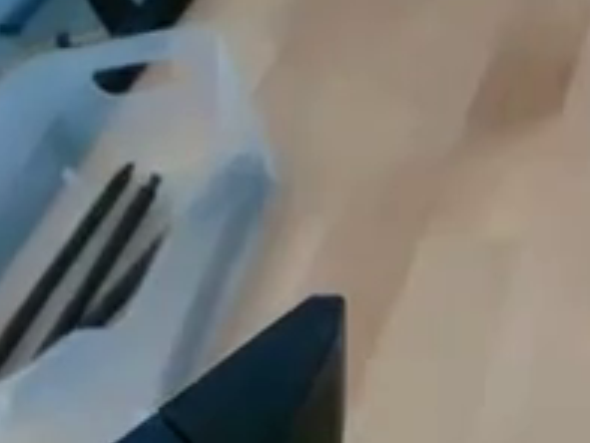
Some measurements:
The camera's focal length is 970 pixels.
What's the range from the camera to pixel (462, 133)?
About 44.8cm.
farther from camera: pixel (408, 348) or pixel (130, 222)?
Pixel (130, 222) lies farther out.
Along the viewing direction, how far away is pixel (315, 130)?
Looks like 50.1cm.
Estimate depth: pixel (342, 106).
50.5cm from the camera.
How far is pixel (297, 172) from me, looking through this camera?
About 48.3cm from the camera.
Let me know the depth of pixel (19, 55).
Roughly 284.2cm.
